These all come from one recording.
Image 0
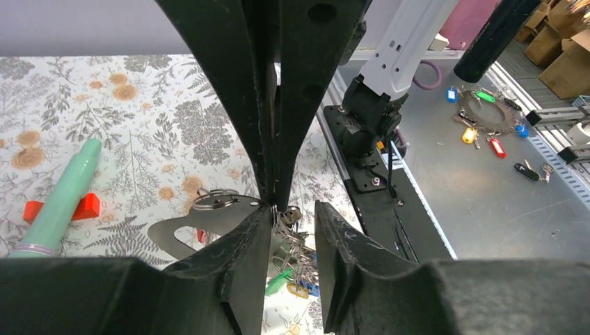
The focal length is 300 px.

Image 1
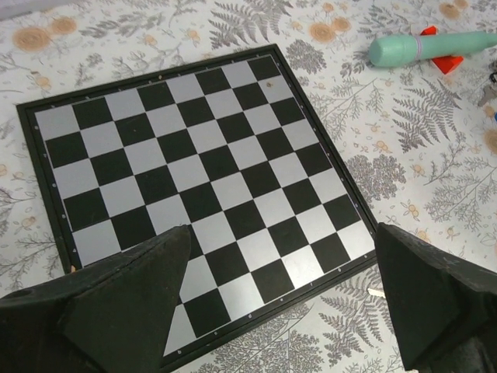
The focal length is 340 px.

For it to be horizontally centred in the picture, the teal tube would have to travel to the left.
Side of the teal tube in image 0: left.
